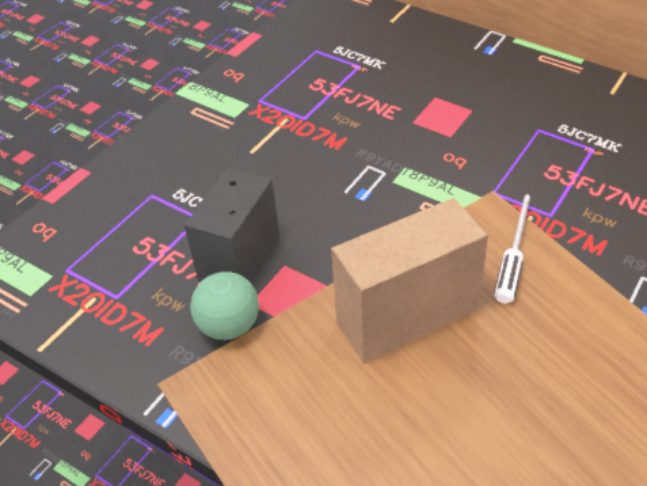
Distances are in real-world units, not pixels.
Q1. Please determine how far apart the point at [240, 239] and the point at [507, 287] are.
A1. 236 millimetres

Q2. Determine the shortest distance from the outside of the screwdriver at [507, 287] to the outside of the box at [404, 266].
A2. 17 millimetres

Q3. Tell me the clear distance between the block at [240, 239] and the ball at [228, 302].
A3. 6 millimetres

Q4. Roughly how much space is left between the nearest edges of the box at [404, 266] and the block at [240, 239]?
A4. 91 millimetres

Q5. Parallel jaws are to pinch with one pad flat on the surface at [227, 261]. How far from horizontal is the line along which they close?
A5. 0 degrees

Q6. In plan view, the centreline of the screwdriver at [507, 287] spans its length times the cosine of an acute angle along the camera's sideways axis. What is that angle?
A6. 71 degrees

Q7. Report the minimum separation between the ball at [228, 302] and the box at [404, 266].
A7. 65 millimetres

